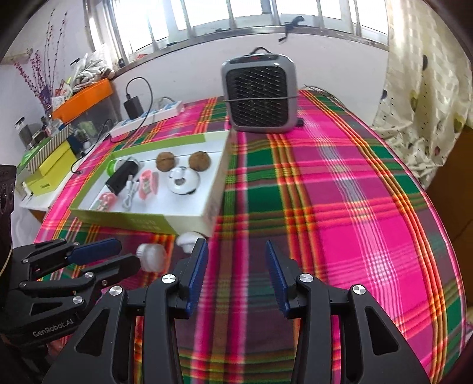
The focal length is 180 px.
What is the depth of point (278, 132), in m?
0.280
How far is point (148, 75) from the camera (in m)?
0.492
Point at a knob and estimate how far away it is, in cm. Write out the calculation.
Pixel: (188, 239)
Edge pixels: (181, 248), (196, 232)
Apparent size = √((196 - 181)² + (248 - 232)²) = 22 px
Actual size ≈ 1.9 cm
Depth = focal length × actual size / apparent size = 180 × 1.9 / 22 = 15.5 cm
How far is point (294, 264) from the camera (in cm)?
8.9
